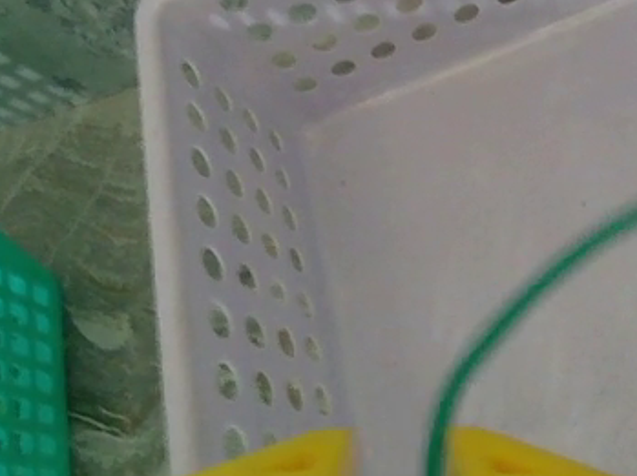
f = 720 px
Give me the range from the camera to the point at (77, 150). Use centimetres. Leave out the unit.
30.9
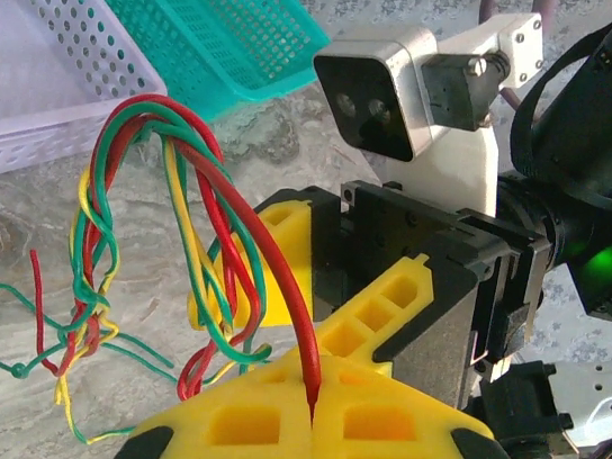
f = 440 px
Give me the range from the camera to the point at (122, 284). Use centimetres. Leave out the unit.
34.3
